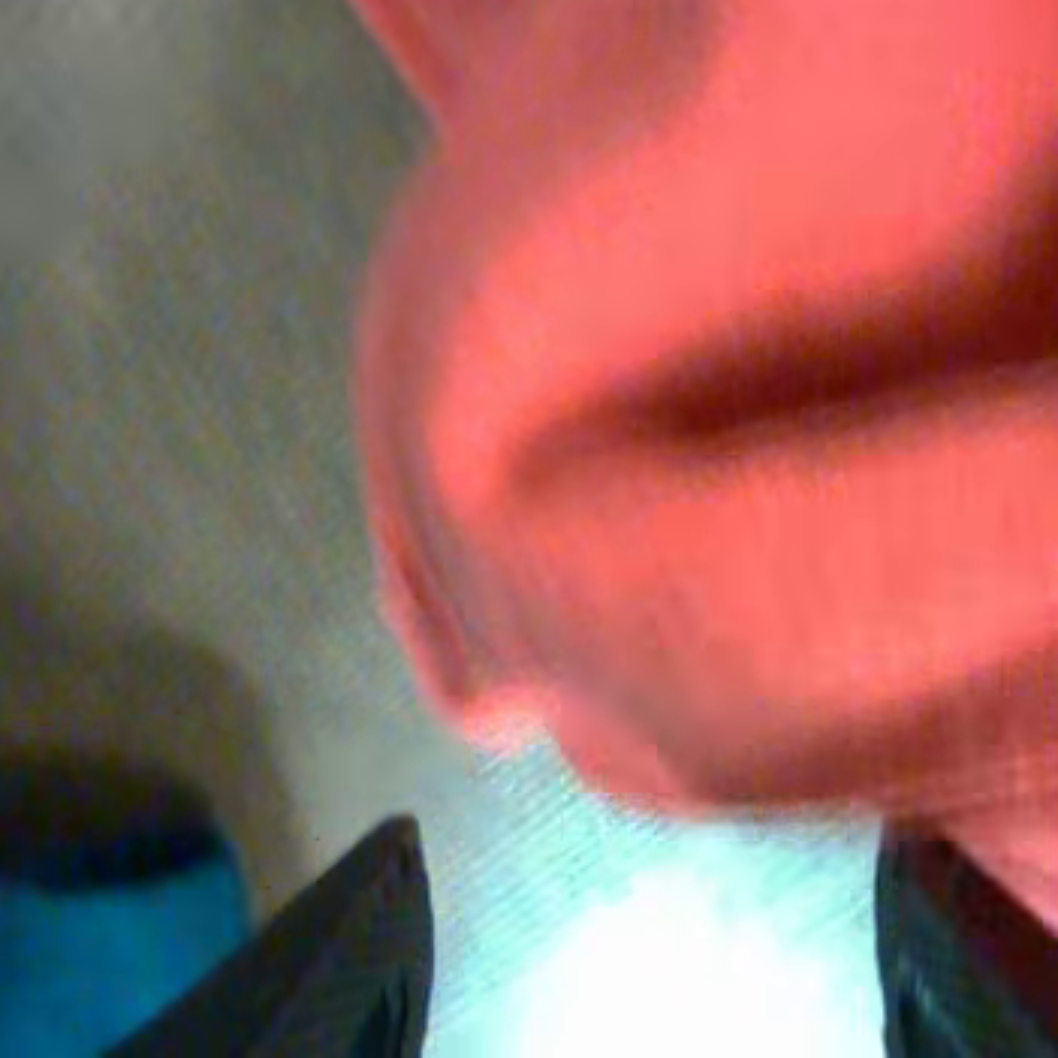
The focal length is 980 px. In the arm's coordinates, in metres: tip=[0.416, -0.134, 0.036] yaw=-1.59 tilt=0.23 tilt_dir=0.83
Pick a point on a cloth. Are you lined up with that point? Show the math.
Cloth: pixel (990, 366)
Spot straight below the gripper: (706, 670)
Error right in the image: about 0.030 m
Error up in the image: about 0.047 m
Image right, in the arm's axes = (cos(yaw), sin(yaw)) = (cos(-1.59), sin(-1.59)) = (-0.019, -1.000)
Image up, in the arm's axes = (-sin(yaw), cos(yaw)) = (1.000, -0.019)
Move = error right * image right + error up * image up = 0.030 * (-0.019, -1.000) + 0.047 * (1.000, -0.019) = (0.046, -0.031) m
Goal = tip + move = (0.416, -0.134) + (0.046, -0.031) = (0.462, -0.165) m
Length of the move = sqrt(0.046^2 + (-0.031)^2) = 0.055 m
Lined up (within 0.02 m)? 0.055 >= 0.02, so no
